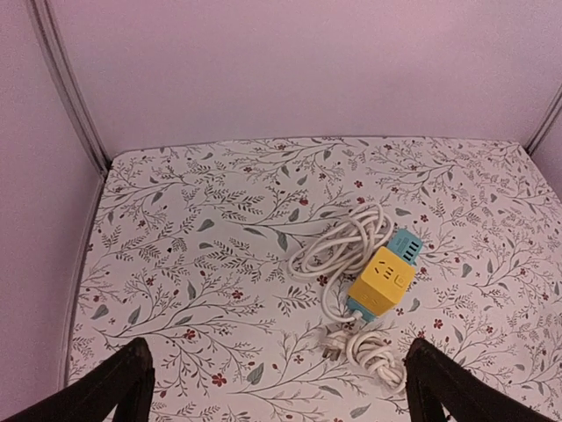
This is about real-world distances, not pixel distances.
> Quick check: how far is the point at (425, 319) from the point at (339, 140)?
16.0 inches
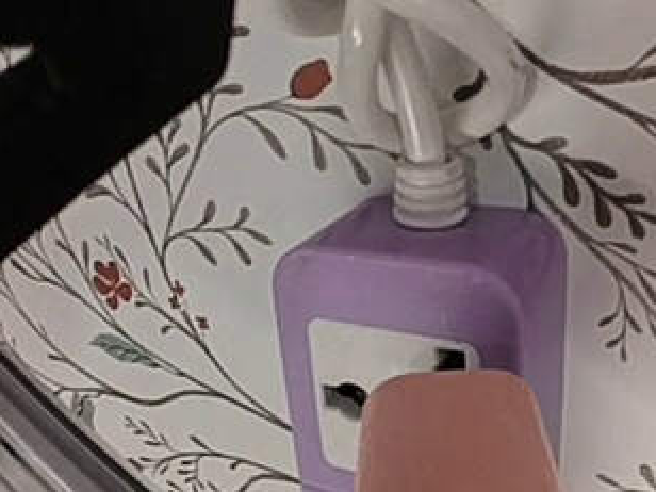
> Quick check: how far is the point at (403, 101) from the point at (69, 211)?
5.1 inches
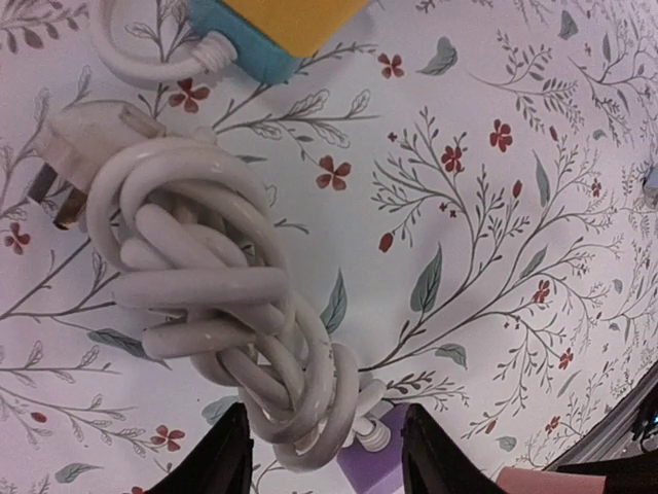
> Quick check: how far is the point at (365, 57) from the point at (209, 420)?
6.5 inches
